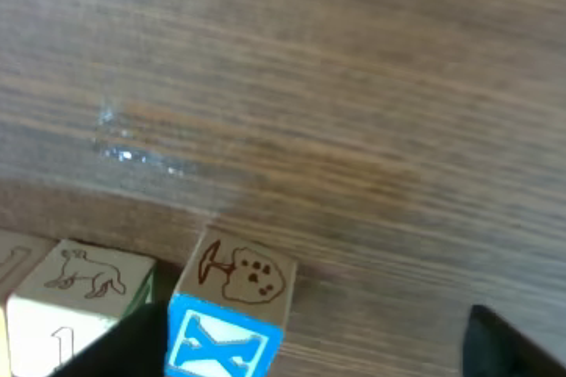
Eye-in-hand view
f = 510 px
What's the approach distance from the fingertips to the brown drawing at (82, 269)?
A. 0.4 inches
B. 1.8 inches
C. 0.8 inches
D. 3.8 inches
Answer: B
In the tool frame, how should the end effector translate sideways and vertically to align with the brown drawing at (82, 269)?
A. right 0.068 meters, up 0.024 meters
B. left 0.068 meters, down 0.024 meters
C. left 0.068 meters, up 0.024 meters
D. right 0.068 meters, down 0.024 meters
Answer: B
